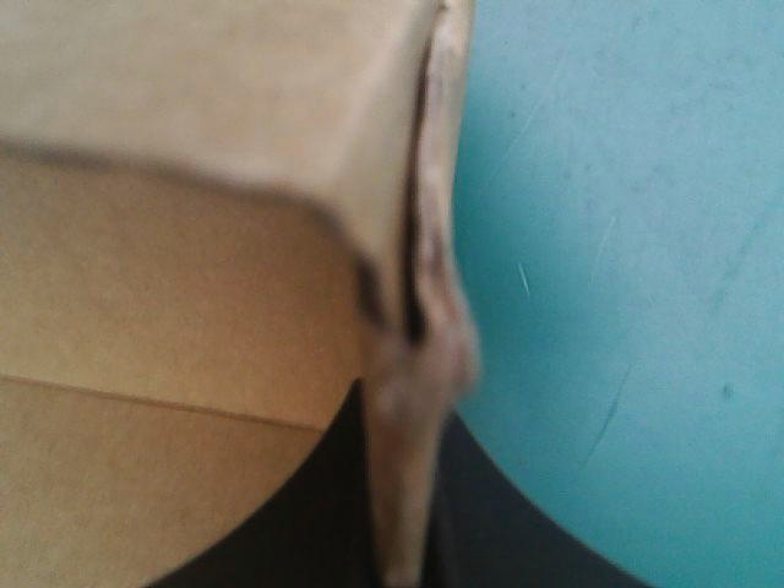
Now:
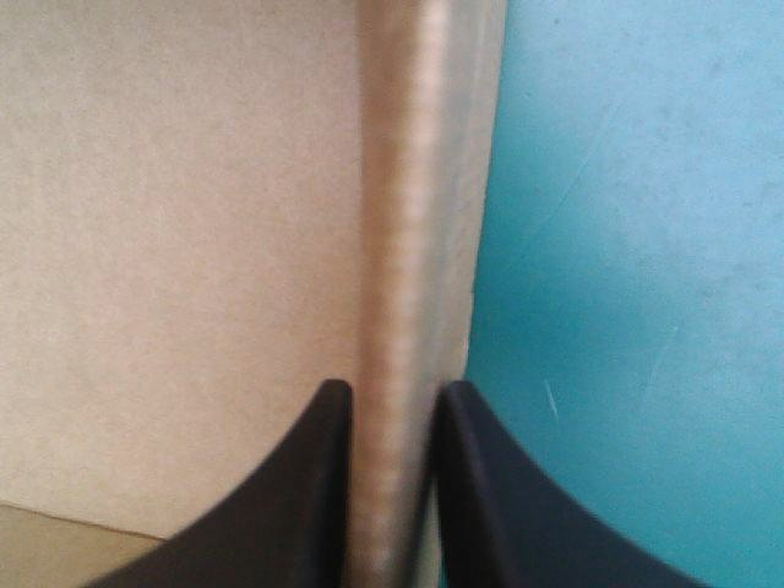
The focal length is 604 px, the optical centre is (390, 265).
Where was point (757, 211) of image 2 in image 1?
[668, 126]
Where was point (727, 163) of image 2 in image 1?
[645, 92]
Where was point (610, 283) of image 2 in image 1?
[565, 185]
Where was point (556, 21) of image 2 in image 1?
out of view
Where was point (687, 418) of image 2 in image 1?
[625, 286]
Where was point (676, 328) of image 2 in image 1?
[614, 217]
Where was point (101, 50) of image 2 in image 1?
out of view
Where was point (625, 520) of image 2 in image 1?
[581, 371]
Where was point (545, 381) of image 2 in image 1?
[519, 264]
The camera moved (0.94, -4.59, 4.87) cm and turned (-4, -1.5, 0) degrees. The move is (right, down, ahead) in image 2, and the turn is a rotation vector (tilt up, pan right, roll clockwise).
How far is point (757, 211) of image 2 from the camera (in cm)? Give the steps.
Same point in image 1: (668, 126)
Lens distortion: small
With the camera's turn undone = (668, 126) rotated by (4, 1.5, 0) degrees = (693, 79)
Shift in y = 79 - 211 = -132 px
Pixels from centre = 79 - 265 = -186 px
Depth = (focal length * move down - pixels from centre * move ahead) / shift = (604 * (-4.59) - (-186) * 4.87) / (-132) = (-2772.36 - (-905.82)) / (-132) = -1866.54 / (-132) = 14.1 cm
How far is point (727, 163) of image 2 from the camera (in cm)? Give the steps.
Same point in image 1: (645, 92)
Lens distortion: small
With the camera's turn undone = (645, 92) rotated by (4, 1.5, 0) degrees = (670, 43)
Shift in y = 43 - 163 = -120 px
Pixels from centre = 43 - 265 = -222 px
Depth = (focal length * move down - pixels from centre * move ahead) / shift = (604 * (-4.59) - (-222) * 4.87) / (-120) = (-2772.36 - (-1081.14)) / (-120) = -1691.22 / (-120) = 14.1 cm
